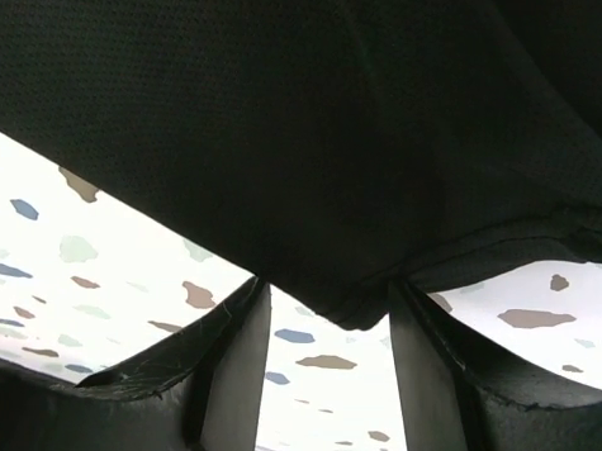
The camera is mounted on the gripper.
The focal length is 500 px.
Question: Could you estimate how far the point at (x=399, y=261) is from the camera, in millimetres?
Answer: That's 128 mm.

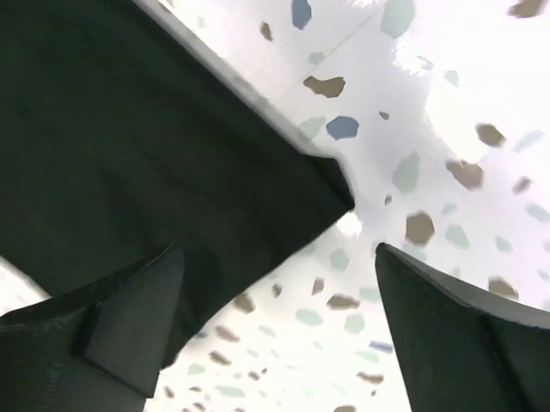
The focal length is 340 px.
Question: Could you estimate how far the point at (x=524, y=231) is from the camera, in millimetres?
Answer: That's 173 mm.

